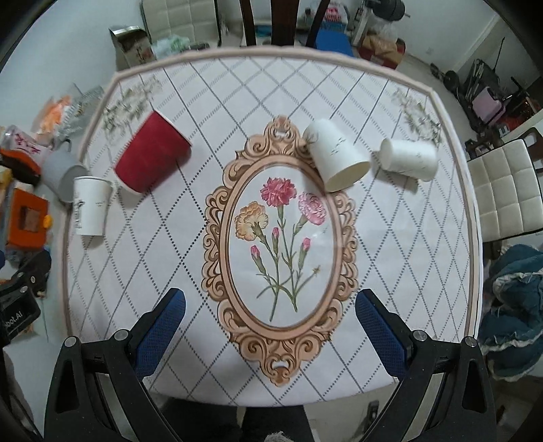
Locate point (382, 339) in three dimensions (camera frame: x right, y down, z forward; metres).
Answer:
(0.054, 0.052, 0.079)

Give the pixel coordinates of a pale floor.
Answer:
[450,104]

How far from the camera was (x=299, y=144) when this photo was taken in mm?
310

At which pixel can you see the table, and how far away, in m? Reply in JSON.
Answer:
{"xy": [390, 238], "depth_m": 0.291}

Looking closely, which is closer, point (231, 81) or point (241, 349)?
point (241, 349)

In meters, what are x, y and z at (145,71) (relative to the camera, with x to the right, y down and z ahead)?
(-0.313, -0.400, 0.338)

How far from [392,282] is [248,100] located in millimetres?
389

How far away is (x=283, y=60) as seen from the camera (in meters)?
0.346

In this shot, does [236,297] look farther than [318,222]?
No

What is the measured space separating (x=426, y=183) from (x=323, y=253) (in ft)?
0.851

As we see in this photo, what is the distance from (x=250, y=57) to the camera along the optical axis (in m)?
0.345

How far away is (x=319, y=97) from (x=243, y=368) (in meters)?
0.476

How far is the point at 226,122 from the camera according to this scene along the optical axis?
0.312m

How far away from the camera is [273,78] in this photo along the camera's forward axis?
1.096 feet

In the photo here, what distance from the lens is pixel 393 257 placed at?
286 mm

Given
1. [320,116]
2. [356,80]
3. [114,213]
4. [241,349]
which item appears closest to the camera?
[241,349]

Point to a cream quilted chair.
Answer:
(502, 193)

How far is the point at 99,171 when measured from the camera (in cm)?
29.2

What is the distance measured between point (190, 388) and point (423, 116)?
724mm

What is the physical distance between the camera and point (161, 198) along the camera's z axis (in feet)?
0.944
